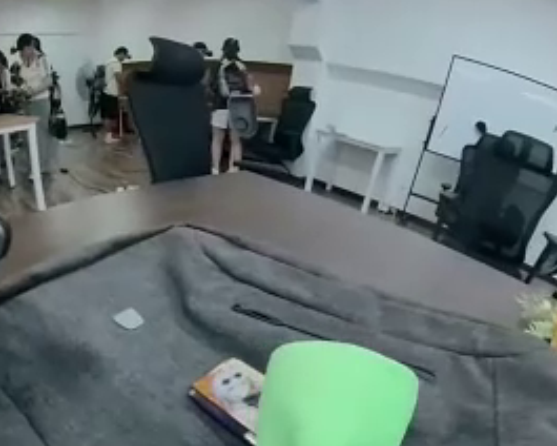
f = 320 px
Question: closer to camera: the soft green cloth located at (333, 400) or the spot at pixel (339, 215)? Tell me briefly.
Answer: The soft green cloth located at (333, 400) sits closer.

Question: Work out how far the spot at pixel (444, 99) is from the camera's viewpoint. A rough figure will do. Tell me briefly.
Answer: Its depth is about 264 centimetres.

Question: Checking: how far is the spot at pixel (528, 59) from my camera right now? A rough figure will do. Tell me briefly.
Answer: Estimated at 238 centimetres.

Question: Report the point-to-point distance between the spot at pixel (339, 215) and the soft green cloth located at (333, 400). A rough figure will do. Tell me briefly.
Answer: That's roughly 59 centimetres.

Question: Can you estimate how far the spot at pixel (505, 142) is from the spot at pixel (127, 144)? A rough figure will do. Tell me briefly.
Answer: Estimated: 538 centimetres.

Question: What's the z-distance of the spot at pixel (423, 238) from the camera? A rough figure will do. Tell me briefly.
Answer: I'd say 64 centimetres.

